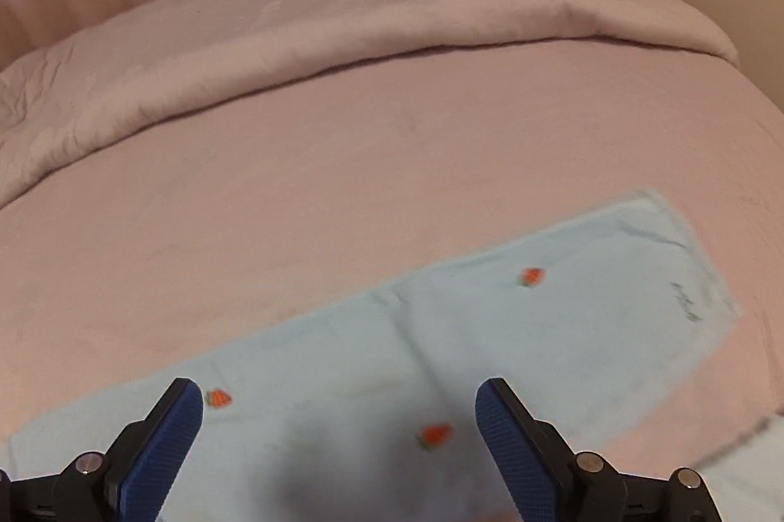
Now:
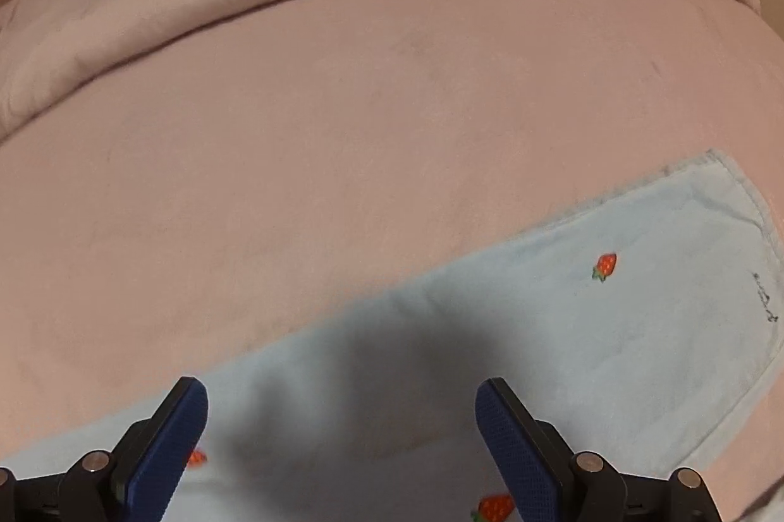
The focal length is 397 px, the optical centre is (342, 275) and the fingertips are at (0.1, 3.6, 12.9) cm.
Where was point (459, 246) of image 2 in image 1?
[419, 262]
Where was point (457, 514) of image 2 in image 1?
[406, 437]
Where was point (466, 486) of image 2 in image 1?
[414, 421]
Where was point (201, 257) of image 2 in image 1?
[232, 265]
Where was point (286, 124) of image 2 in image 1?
[303, 177]
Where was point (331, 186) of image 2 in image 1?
[330, 221]
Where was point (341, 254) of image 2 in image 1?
[332, 266]
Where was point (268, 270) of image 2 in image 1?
[281, 275]
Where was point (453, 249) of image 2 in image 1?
[414, 264]
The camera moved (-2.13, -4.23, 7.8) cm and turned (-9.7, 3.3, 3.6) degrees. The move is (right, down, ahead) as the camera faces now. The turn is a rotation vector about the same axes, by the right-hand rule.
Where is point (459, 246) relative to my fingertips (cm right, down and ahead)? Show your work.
In image 1: (419, 262)
Lens distortion: small
With the camera's turn undone = (419, 262) rotated by (9.7, -3.3, -3.6) degrees = (394, 190)
Disparity in x = 394 − 459 = -65 px
Pixels from centre = 394 − 342 = 52 px
Depth = (focal length × move right − pixels from centre × move ahead) / disparity = (397 × (-2.13) − 52 × 7.8) / (-65) = (-845.61 − 405.6) / (-65) = -1251.21 / (-65) = 19.2 cm
Right of the camera ≈ 5.9 cm
Down from the camera ≈ -1.5 cm
Offset = (right, down, depth) − fingertips = (5.9, -1.5, 19.2) − (0.1, 3.6, 12.9) = (5.8, -5.1, 6.3) cm
Between the fingers? no
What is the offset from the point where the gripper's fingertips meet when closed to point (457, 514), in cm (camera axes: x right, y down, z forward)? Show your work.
In image 1: (406, 437)
Lens distortion: too large to triangulate
Depth by eye ≈ 14.1 cm
Right of the camera ≈ 4.9 cm
Down from the camera ≈ 10.2 cm
Offset = (right, down, depth) − fingertips = (4.9, 10.2, 14.1) − (0.1, 3.6, 12.9) = (4.8, 6.6, 1.2) cm
Between the fingers? no
